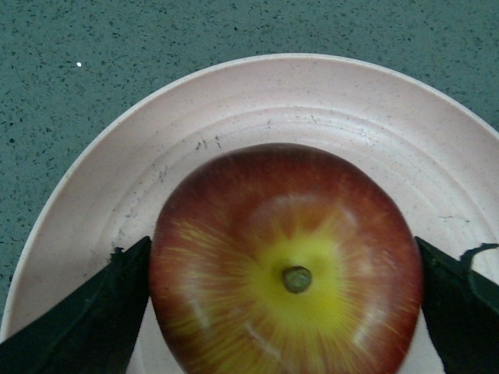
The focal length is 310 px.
<question>Determine the axial distance between the fingertips and the plate near (x=312, y=93). Measure in inches. A rough figure will do.</question>
<answer>3 in along the approach axis.</answer>
<question>Should the end effector go left or right so it's aligned with the plate near (x=312, y=93)?</question>
<answer>It's right for the plate near (x=312, y=93).</answer>
<question>What distance is the apple near (x=288, y=266) from the camera at (inches)? A rough figure will do.</question>
<answer>I'd say 3 in.</answer>
